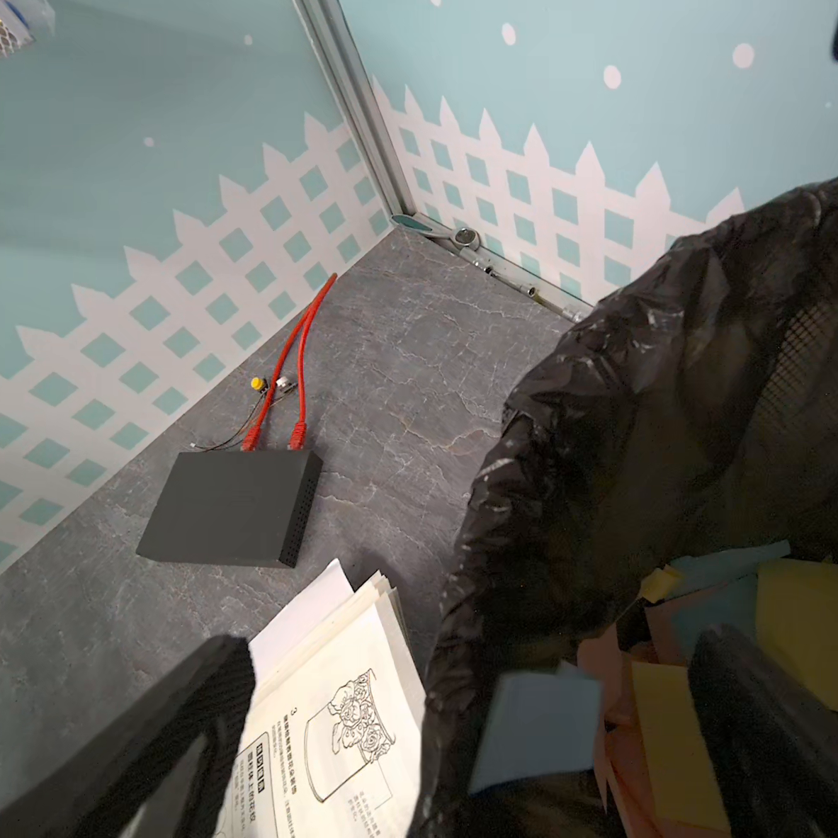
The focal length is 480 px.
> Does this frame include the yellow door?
No
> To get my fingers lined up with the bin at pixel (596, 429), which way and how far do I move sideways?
3.2 centimetres to the right
